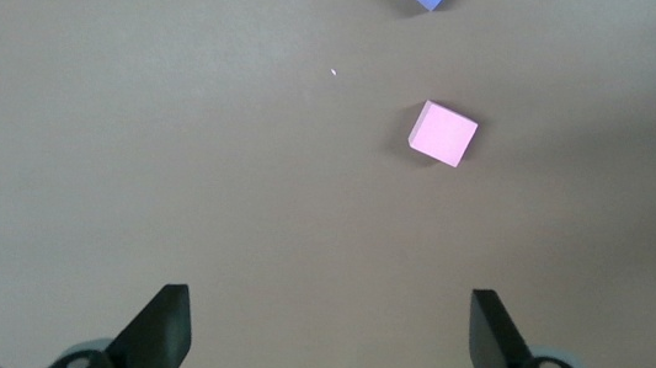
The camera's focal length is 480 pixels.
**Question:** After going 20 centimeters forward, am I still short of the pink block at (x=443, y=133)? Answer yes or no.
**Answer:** Yes.

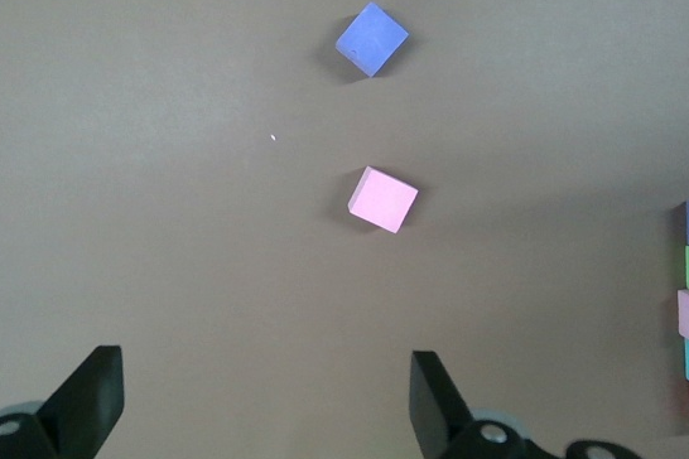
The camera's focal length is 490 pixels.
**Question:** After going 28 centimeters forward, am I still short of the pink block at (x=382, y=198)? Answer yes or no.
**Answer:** Yes.

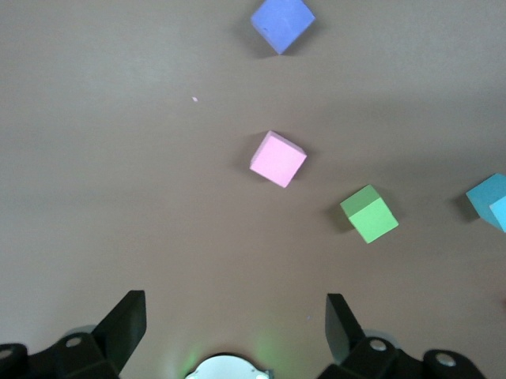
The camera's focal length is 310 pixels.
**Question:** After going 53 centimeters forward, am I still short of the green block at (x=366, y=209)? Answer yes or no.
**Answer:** No.

